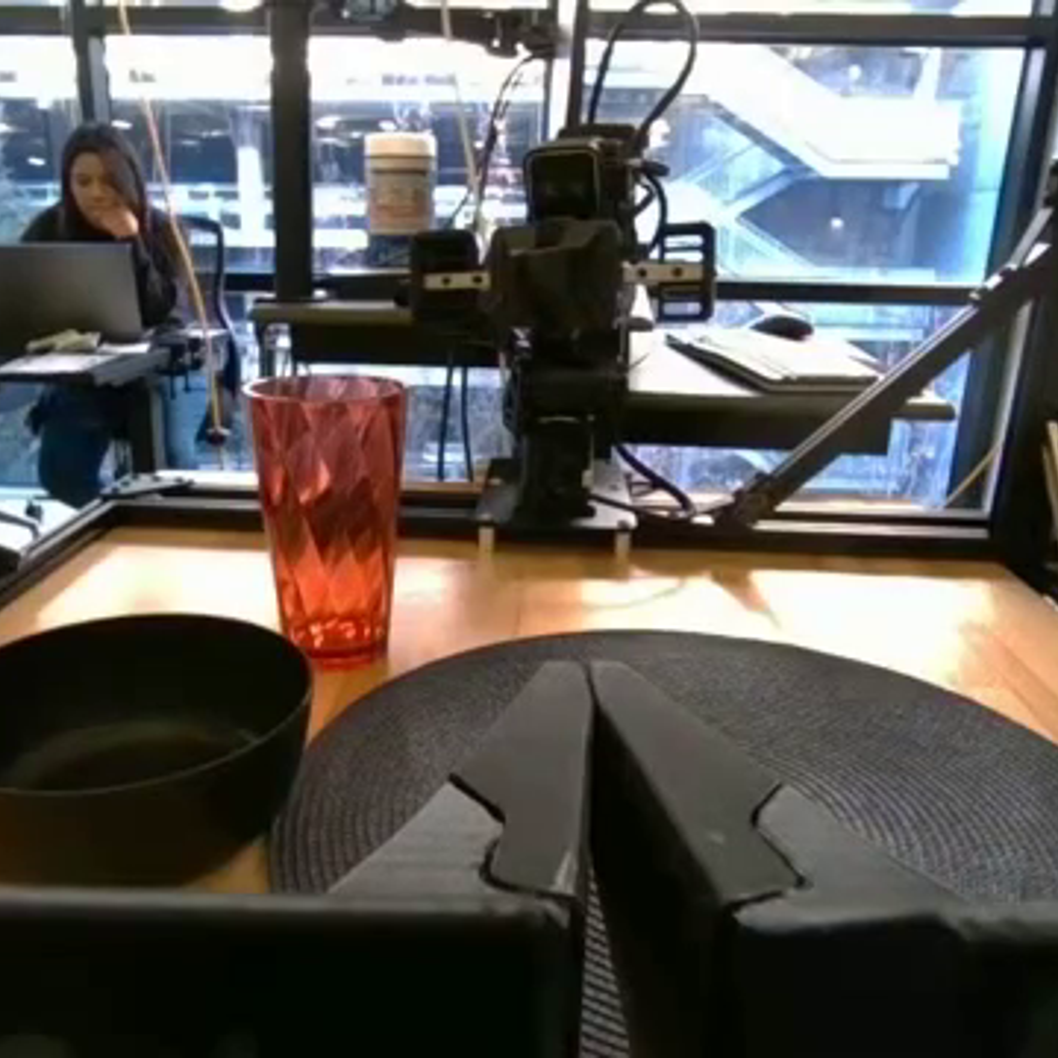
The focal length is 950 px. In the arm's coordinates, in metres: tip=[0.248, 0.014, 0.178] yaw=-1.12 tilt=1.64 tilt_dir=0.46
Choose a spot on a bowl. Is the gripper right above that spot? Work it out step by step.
Bowl: at (107, 739)
Going straight down, the gripper lands: below the image
Offset right in the image ≈ -0.186 m
Offset up in the image ≈ 0.319 m
Image right, in the arm's axes = (cos(yaw), sin(yaw)) = (cos(-1.12), sin(-1.12)) = (0.436, -0.900)
Image up, in the arm's axes = (-sin(yaw), cos(yaw)) = (0.900, 0.436)
Move = offset right × image right + offset up × image up = -0.186 × (0.436, -0.900) + 0.319 × (0.900, 0.436) = (0.206, 0.306) m
New position = tip + move = (0.248, 0.014) + (0.206, 0.306) = (0.454, 0.320) m
Length of the move = √(0.206² + 0.306²) = 0.369 m
Lined up (within 0.02 m)? 0.369 ≥ 0.02, so no
